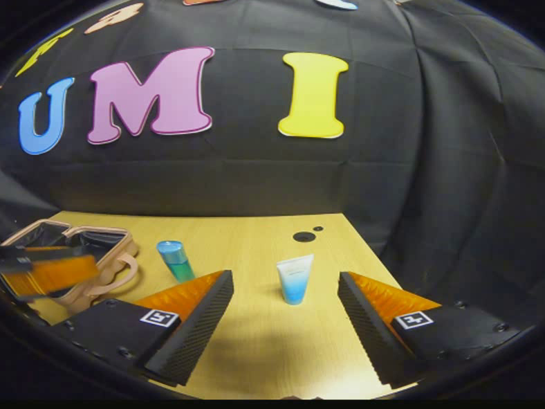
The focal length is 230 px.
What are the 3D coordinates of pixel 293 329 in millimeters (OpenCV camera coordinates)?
(28, 207, 273)

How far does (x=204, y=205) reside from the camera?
0.604 m

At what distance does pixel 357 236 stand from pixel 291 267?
303mm

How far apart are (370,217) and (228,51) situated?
700 mm

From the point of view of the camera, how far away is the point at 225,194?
0.589 m

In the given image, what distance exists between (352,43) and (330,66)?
133 mm

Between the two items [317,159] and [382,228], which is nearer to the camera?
[317,159]

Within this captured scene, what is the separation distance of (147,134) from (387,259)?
932mm

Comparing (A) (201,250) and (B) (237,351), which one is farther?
(A) (201,250)

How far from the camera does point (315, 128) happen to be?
1.713 feet

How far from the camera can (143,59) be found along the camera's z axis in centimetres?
37.7

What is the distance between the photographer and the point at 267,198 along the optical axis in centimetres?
60.7

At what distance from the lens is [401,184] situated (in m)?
0.635

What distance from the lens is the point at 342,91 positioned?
0.490 meters

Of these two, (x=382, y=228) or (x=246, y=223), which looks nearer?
(x=246, y=223)

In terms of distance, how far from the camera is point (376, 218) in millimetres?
686

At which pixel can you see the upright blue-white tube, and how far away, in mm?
(294,278), 295 mm

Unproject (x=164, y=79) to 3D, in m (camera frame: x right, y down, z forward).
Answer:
(-0.270, -0.341, 0.412)
